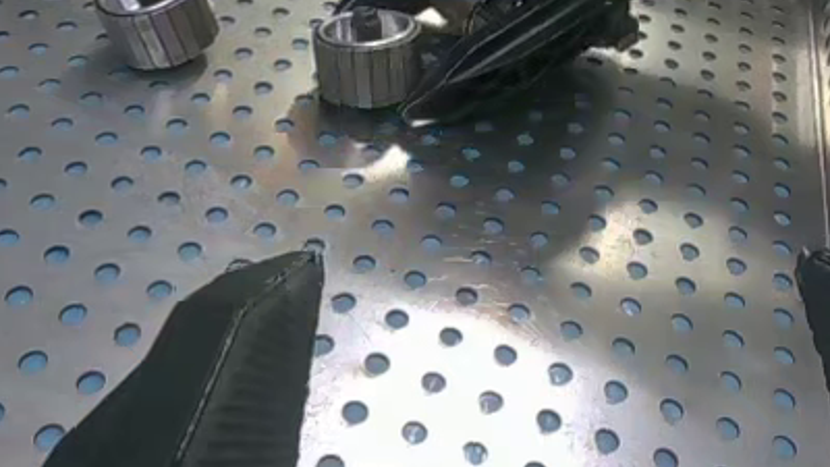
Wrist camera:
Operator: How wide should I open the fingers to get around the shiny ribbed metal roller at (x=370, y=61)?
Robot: 3.3 centimetres
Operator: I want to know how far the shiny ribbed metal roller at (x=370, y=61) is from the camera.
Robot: 25.6 centimetres
